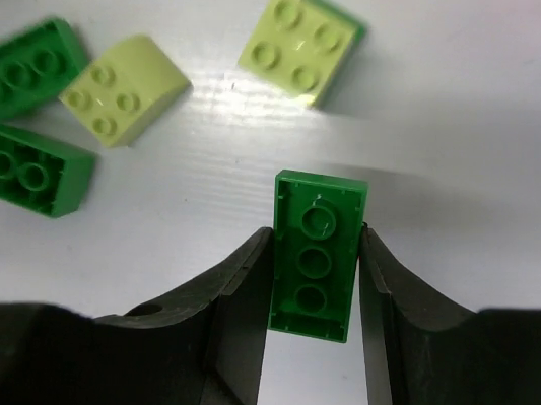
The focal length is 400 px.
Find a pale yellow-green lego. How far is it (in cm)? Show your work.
Pixel: (127, 86)
Opposite edges: (86, 127), (163, 53)
Size in pixels = sqrt((163 - 86)**2 + (127 - 53)**2) = 107 px
True size ~ 5.0 cm
Distance from the camera = focal length * true size / size in pixels = 400 * 5.0 / 107 = 18.7 cm
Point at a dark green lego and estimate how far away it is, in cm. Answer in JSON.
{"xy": [319, 208], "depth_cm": 13.8}
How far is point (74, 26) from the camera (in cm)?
19.5
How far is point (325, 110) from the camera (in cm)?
19.9
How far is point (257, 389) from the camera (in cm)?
11.6
